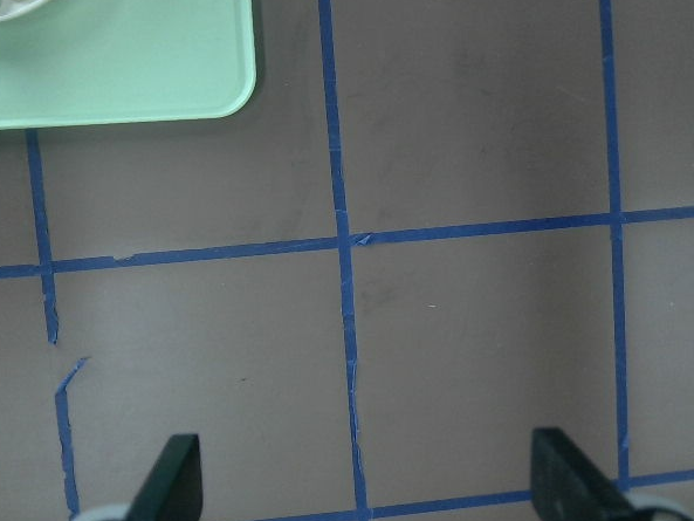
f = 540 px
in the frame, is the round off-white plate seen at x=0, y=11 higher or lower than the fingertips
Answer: The round off-white plate seen at x=0, y=11 is higher in the frame.
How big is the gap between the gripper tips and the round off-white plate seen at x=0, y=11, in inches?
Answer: About 17.5 in.
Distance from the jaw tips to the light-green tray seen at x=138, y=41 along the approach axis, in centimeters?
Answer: 29.1 cm ahead.
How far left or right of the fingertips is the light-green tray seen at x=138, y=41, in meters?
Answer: Best guess: 0.160 m left.
